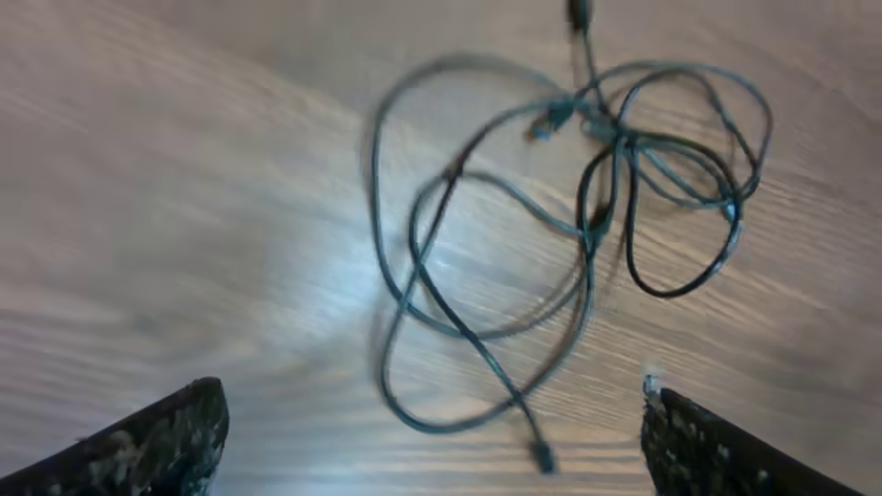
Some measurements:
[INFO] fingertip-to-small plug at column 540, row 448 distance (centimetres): 26.1
